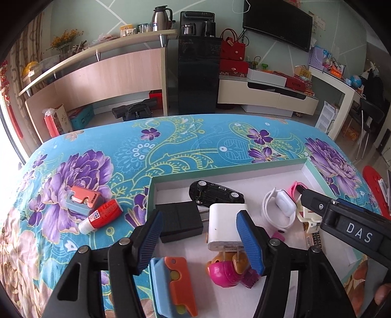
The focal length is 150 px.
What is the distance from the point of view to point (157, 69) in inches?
40.96

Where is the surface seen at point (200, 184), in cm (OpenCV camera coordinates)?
(0.3, 1.5, 19.0)

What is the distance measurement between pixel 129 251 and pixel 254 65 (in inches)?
70.71

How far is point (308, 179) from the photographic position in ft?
0.803

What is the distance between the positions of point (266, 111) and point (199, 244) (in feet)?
5.208

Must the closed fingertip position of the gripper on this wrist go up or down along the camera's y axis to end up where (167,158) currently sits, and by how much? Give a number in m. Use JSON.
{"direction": "up", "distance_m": 0.060}

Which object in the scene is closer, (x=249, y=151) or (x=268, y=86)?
(x=249, y=151)

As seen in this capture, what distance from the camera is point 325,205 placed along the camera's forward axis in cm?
10.1

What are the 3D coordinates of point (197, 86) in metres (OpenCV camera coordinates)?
(-0.009, -0.697, 1.071)

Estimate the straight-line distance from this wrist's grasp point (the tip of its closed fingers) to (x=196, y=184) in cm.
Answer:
6.8

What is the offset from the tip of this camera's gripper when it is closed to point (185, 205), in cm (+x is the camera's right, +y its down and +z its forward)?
(-1.5, 0.4, 4.6)

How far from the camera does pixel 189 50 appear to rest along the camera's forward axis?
829 millimetres

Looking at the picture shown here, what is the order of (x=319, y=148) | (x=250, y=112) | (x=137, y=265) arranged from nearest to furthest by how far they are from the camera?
(x=137, y=265), (x=319, y=148), (x=250, y=112)

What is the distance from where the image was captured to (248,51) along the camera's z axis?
44.42 inches

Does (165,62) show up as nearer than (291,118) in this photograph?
Yes

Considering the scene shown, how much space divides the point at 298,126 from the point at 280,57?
5.233ft

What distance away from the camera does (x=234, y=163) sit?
0.267 meters

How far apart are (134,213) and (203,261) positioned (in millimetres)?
115

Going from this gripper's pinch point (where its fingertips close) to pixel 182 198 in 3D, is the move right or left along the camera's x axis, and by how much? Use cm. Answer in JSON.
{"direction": "left", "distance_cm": 2.2}

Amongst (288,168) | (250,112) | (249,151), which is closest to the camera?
(288,168)

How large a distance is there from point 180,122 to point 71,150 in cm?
29.8

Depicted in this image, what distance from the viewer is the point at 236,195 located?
0.592 ft

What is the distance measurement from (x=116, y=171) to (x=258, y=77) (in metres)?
1.427

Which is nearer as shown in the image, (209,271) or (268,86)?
(209,271)

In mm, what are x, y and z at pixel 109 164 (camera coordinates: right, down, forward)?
(-170, -15, 251)

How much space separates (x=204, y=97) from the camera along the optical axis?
1.153 m

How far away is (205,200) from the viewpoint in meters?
0.199
